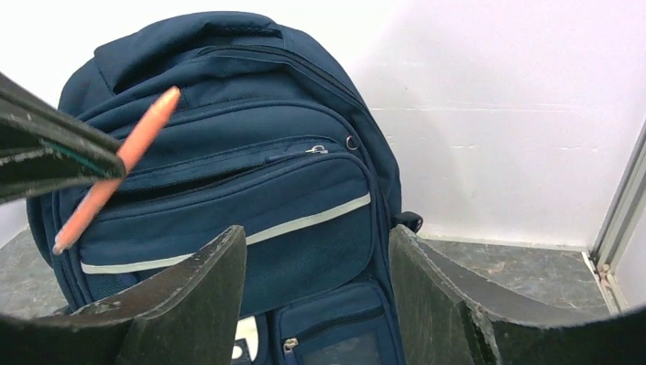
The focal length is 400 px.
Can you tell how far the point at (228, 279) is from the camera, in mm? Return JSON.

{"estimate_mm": 118}

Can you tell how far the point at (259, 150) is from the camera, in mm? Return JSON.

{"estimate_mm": 299}

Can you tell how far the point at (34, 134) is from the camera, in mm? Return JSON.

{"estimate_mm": 199}

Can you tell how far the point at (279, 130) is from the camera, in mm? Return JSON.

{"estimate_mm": 302}

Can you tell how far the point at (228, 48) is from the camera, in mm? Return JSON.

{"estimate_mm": 292}

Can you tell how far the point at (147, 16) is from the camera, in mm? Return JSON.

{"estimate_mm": 628}

